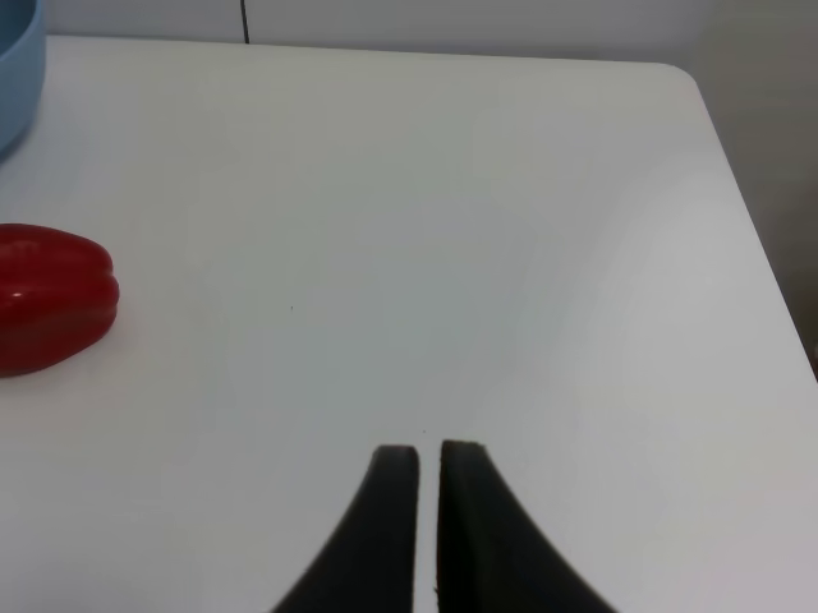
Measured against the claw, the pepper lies left.
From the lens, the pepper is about 0.390 metres away.
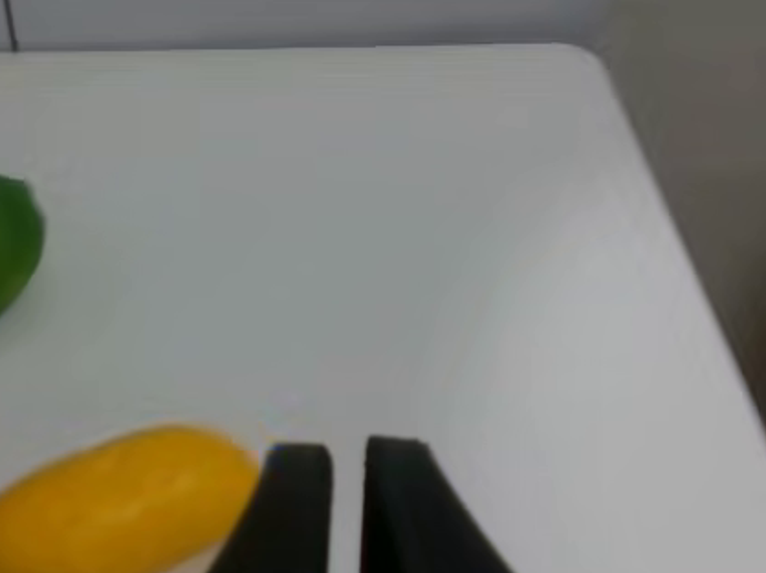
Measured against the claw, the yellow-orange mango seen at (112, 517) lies left.
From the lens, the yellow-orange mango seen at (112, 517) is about 0.410 metres away.
